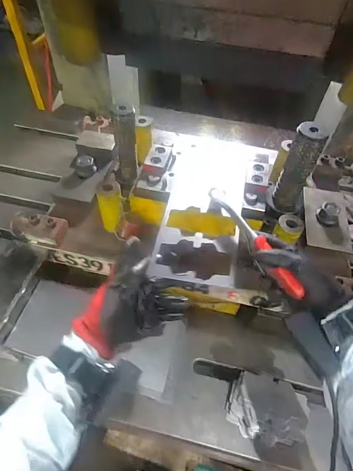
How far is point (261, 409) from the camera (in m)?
0.497
